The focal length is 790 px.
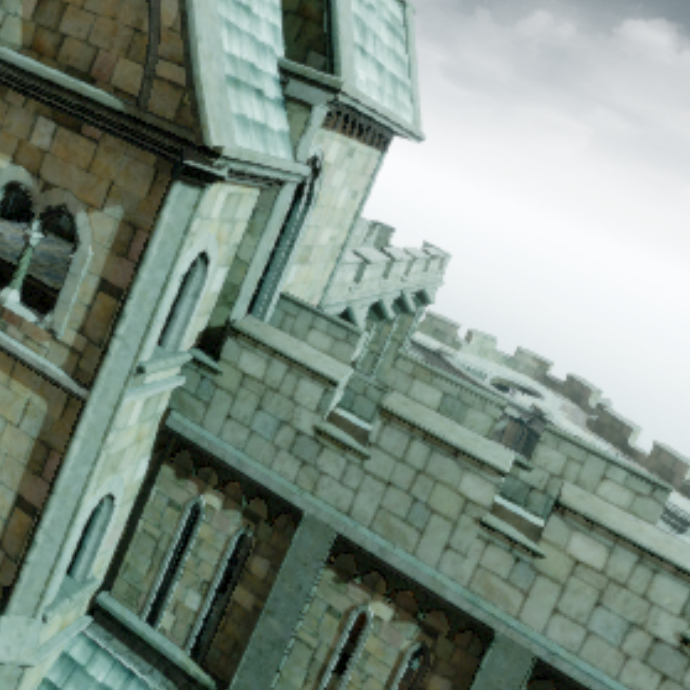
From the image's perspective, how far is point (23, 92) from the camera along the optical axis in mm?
11527

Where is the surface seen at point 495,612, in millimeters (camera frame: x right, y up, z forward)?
(2071, -3675, 12879)

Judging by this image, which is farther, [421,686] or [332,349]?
[332,349]

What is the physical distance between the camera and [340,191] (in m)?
17.6

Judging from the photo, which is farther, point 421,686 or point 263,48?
point 421,686

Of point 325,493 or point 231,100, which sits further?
point 325,493

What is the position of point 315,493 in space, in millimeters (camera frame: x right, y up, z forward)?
(-559, -2237, 13485)

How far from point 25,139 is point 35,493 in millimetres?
5480

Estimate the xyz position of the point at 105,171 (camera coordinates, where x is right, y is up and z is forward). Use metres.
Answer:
(-3.63, 2.62, 11.37)

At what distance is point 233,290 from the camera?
13.8 meters

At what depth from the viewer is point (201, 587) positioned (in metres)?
14.5

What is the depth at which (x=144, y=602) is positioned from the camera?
14.9m

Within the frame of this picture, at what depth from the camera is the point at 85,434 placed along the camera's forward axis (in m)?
11.8

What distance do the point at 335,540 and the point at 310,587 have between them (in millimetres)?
859

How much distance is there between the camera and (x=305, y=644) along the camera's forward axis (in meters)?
14.1

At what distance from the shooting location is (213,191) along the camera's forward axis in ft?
38.9

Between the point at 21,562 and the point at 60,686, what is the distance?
3.40 meters

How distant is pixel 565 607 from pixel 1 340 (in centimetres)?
912

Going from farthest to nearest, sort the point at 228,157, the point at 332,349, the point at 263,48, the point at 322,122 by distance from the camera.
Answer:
the point at 332,349, the point at 322,122, the point at 263,48, the point at 228,157

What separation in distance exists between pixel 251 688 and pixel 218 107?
9.47m

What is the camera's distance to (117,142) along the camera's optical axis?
11.2 metres

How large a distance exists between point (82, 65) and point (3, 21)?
1.81 m

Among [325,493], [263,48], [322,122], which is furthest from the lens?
[322,122]
